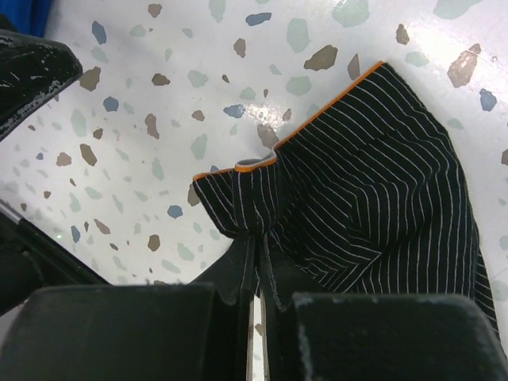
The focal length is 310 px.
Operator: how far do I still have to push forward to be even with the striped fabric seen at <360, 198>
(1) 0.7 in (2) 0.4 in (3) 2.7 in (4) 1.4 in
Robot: (4)
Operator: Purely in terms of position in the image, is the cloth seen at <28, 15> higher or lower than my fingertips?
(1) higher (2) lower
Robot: (1)
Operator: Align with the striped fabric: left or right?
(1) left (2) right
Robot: (2)
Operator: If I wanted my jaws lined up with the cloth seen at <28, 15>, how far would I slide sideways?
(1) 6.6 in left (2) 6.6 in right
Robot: (1)
